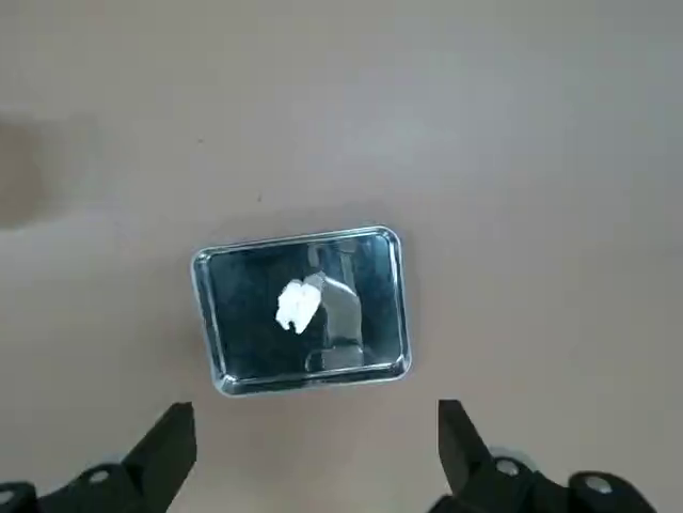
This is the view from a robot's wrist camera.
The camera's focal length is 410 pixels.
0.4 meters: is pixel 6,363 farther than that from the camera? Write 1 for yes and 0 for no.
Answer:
1
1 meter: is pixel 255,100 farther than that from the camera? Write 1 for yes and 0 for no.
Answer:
0
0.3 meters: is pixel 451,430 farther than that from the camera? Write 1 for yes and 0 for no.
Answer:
0
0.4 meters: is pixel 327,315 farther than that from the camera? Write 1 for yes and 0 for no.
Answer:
1
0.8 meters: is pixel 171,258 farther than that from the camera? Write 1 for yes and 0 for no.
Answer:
0
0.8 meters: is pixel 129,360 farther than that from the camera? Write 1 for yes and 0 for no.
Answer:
0
